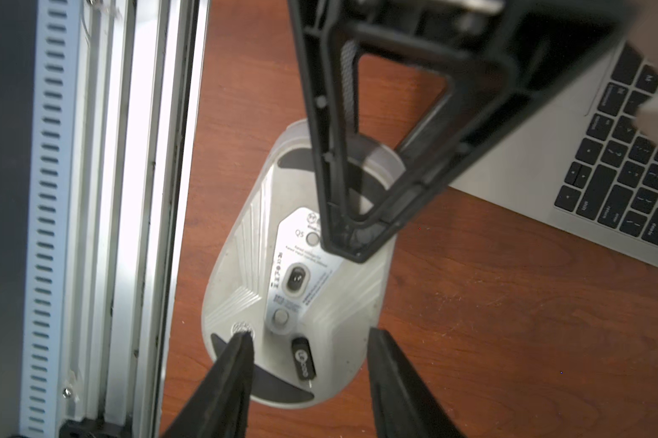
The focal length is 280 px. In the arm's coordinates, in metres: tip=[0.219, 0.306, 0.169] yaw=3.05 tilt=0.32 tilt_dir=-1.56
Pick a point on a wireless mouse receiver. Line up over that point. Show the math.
Wireless mouse receiver: at (304, 362)
Going straight down, the gripper lands at: (316, 340)
Gap right in the image ≈ -0.004 m
Gap up in the image ≈ -0.007 m
Image right, in the arm's axes = (cos(yaw), sin(yaw)) = (cos(3.05), sin(3.05)) = (-0.996, 0.091)
Image up, in the arm's axes = (-sin(yaw), cos(yaw)) = (-0.091, -0.996)
Move = gap right · image right + gap up · image up = -0.004 · (-0.996, 0.091) + (-0.007) · (-0.091, -0.996) = (0.005, 0.007) m
New position = tip + move = (0.219, 0.306) + (0.005, 0.007) = (0.224, 0.313) m
Distance to move = √(0.005² + 0.007²) = 0.009 m
Lined up before the move (within 0.02 m)? 0.009 < 0.02, so yes
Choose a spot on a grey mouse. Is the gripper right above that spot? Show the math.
Grey mouse: at (236, 280)
Going straight down, the gripper lands at: (316, 340)
Gap right in the image ≈ -0.028 m
Gap up in the image ≈ 0.019 m
Image right, in the arm's axes = (cos(yaw), sin(yaw)) = (cos(3.05), sin(3.05)) = (-0.996, 0.091)
Image up, in the arm's axes = (-sin(yaw), cos(yaw)) = (-0.091, -0.996)
Move = gap right · image right + gap up · image up = -0.028 · (-0.996, 0.091) + 0.019 · (-0.091, -0.996) = (0.026, -0.021) m
New position = tip + move = (0.219, 0.306) + (0.026, -0.021) = (0.245, 0.285) m
Distance to move = √(0.026² + (-0.021)²) = 0.033 m
Lined up (within 0.02 m)? 0.033 ≥ 0.02, so no
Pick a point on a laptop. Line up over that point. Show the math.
Laptop: at (534, 184)
Going straight down, the gripper lands at: (316, 340)
Gap right in the image ≈ 0.177 m
Gap up in the image ≈ 0.034 m
Image right, in the arm's axes = (cos(yaw), sin(yaw)) = (cos(3.05), sin(3.05)) = (-0.996, 0.091)
Image up, in the arm's axes = (-sin(yaw), cos(yaw)) = (-0.091, -0.996)
Move = gap right · image right + gap up · image up = 0.177 · (-0.996, 0.091) + 0.034 · (-0.091, -0.996) = (-0.179, -0.018) m
New position = tip + move = (0.219, 0.306) + (-0.179, -0.018) = (0.040, 0.288) m
Distance to move = √((-0.179)² + (-0.018)²) = 0.180 m
Lined up before the move (within 0.02 m)? 0.180 ≥ 0.02, so no
